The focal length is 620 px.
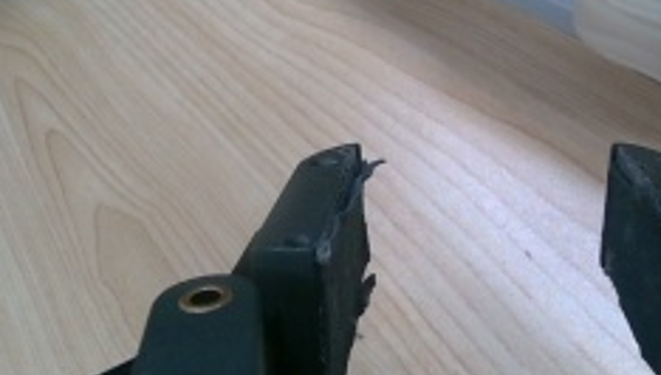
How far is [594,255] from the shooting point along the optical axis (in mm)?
166

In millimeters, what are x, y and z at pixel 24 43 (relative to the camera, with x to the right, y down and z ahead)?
(-153, -74, 340)

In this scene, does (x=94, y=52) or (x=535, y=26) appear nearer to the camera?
(x=535, y=26)

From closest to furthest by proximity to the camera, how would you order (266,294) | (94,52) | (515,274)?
(266,294) < (515,274) < (94,52)

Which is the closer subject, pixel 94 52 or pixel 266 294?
pixel 266 294

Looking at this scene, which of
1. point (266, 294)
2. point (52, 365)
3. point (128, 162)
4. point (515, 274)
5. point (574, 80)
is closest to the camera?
point (266, 294)

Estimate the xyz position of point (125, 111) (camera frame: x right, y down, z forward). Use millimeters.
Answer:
(-86, -33, 281)

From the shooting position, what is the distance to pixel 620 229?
91 millimetres

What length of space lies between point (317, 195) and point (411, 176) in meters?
0.120

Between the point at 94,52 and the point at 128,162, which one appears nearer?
the point at 128,162

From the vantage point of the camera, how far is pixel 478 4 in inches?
9.04

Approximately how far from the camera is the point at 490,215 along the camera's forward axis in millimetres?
186

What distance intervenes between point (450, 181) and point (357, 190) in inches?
4.28

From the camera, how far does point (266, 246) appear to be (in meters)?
0.076

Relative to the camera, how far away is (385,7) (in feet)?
0.818

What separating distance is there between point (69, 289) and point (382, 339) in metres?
0.125

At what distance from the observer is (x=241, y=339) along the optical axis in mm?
67

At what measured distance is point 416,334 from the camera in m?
0.178

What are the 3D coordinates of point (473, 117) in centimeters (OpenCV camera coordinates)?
(4.9, -2.4, 20.6)

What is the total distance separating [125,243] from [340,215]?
0.576ft

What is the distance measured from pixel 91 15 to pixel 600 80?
0.834 feet

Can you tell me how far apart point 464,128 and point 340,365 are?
0.446 ft

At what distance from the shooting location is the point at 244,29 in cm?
27.7
